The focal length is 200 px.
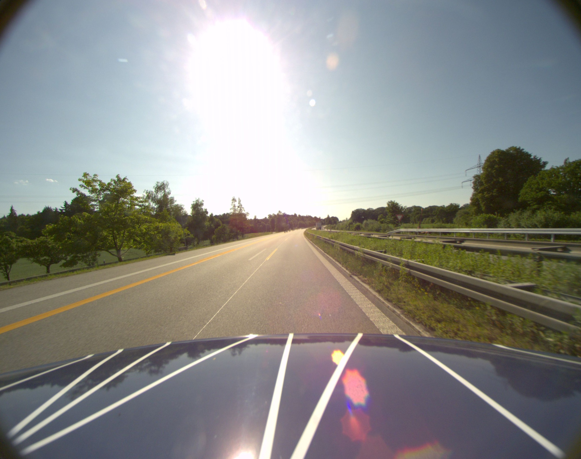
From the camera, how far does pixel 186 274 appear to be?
788 cm

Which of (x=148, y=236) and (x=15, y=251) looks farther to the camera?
(x=15, y=251)

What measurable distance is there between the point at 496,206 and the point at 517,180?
28.6 feet

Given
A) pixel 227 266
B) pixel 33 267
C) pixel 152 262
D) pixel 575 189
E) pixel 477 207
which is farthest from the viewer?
pixel 477 207

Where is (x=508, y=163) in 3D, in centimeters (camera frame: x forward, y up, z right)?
(6258, 2090, 6663)

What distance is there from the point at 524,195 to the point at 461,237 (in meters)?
53.2

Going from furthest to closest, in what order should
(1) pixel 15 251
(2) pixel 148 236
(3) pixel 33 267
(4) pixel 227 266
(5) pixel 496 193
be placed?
1. (5) pixel 496 193
2. (3) pixel 33 267
3. (1) pixel 15 251
4. (2) pixel 148 236
5. (4) pixel 227 266

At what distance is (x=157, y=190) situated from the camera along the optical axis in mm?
46163

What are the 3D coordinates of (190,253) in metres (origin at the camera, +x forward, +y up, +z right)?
(15.69, -1.65, -7.80)

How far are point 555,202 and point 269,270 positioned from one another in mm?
75676

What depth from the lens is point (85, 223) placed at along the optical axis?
43.5ft

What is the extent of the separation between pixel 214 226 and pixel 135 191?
55678mm

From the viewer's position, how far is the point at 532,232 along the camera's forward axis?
13.0 metres

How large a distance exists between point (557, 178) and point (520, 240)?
54533 mm

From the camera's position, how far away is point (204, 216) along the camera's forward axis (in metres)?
63.2

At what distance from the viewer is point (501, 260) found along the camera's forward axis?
145 inches

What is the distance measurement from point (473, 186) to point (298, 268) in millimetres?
90300

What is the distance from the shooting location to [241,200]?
161 ft

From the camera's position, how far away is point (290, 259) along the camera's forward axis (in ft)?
36.8

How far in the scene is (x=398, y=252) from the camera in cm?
620

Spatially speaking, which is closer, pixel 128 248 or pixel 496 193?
pixel 128 248

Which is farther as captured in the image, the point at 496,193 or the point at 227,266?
the point at 496,193

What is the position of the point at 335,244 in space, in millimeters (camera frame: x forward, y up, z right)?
(12024, -738, 2569)
